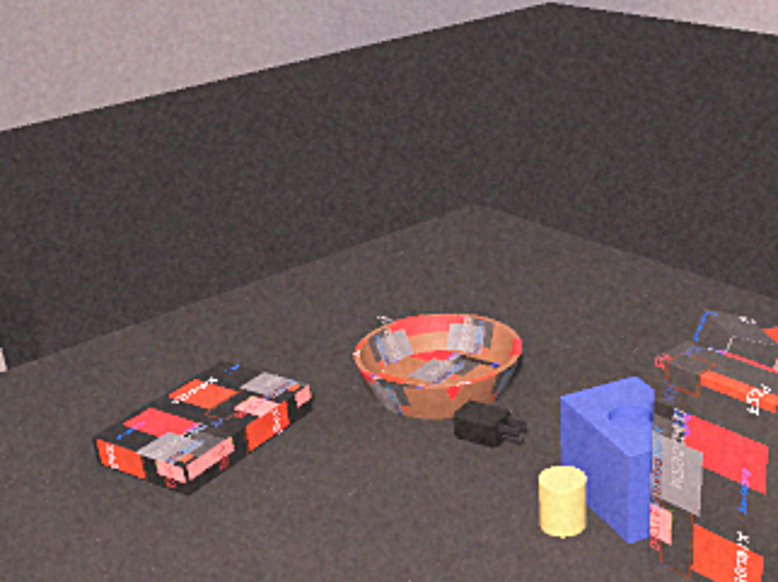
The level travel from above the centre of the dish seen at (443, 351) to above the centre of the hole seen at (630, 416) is 0.245 meters.
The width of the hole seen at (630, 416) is 0.033 meters.
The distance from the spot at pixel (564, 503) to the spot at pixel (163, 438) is 0.335 meters.
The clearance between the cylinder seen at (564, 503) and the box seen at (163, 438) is 0.256 meters.
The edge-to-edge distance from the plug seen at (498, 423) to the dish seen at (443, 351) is 0.009 meters.
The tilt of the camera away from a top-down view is 67°.
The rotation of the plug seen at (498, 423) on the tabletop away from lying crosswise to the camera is 35°.
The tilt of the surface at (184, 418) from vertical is 90°.
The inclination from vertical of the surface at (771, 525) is 0°.
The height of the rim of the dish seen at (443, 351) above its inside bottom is 0.030 meters.
